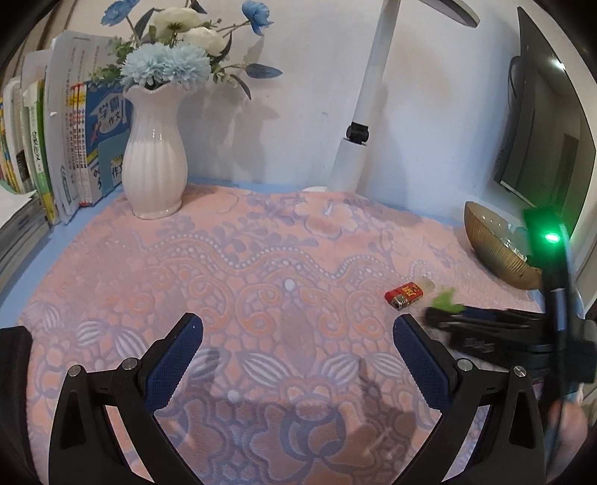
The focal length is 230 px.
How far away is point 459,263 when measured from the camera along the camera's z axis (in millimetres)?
314

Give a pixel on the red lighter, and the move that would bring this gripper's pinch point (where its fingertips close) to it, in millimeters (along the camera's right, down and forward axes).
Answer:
(405, 293), offset (116, 12, 88)

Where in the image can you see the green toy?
(444,300)

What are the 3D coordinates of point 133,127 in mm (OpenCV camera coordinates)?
(-192, -145, 192)

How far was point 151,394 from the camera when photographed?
54 millimetres

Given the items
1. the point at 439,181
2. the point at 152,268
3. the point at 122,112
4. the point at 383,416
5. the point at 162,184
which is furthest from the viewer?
the point at 439,181

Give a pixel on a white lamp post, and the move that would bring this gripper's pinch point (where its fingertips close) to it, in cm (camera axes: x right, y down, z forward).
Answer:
(359,122), offset (9.8, -22.9, 17.3)

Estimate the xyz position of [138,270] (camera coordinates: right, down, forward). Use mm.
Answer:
(-148, 20, 180)

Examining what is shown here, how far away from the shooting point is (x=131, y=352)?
119 mm

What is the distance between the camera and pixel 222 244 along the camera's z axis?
0.781 ft

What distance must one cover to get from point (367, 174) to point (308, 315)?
35.1 centimetres

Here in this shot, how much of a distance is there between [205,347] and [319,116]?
1.292 ft

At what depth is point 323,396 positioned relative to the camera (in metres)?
0.13

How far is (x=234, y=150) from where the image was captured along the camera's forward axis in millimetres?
388

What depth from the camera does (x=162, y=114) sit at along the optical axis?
194mm

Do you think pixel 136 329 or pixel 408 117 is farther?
pixel 408 117

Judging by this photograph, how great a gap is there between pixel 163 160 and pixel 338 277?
238mm

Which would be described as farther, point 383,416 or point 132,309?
point 132,309

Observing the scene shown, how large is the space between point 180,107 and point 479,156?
2.231 feet

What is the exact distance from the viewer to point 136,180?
0.21m
